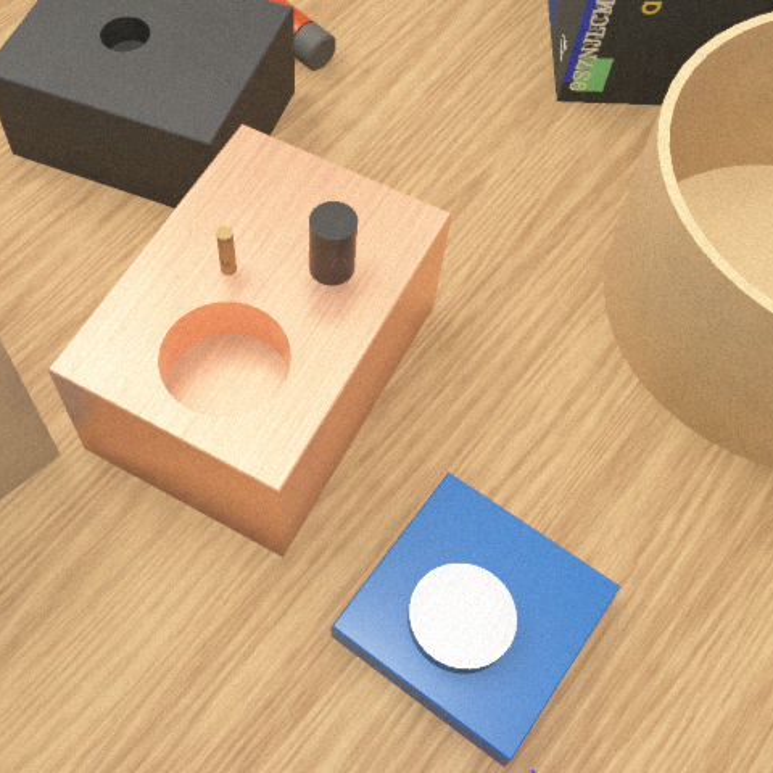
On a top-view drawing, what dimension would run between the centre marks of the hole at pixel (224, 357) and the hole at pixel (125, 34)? 15.1 centimeters
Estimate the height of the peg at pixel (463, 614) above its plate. 0.7 centimeters
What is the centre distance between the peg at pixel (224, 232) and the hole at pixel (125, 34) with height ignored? 12.1 centimeters
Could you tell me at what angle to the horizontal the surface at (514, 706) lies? 0°
